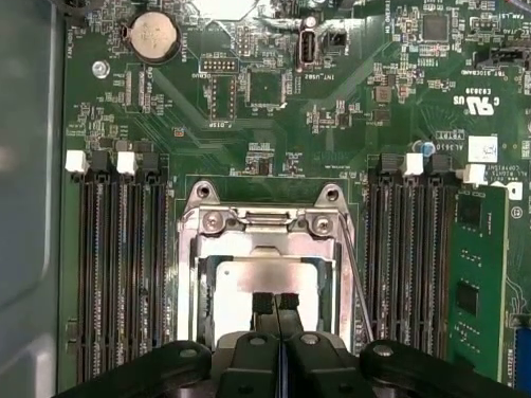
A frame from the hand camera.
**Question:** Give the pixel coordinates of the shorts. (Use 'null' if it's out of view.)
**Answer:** null

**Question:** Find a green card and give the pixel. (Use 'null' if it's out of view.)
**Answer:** x=471, y=284

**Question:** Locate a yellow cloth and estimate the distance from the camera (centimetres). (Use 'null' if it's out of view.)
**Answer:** null

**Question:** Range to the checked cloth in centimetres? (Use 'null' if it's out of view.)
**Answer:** null

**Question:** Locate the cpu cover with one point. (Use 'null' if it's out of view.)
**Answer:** x=264, y=227

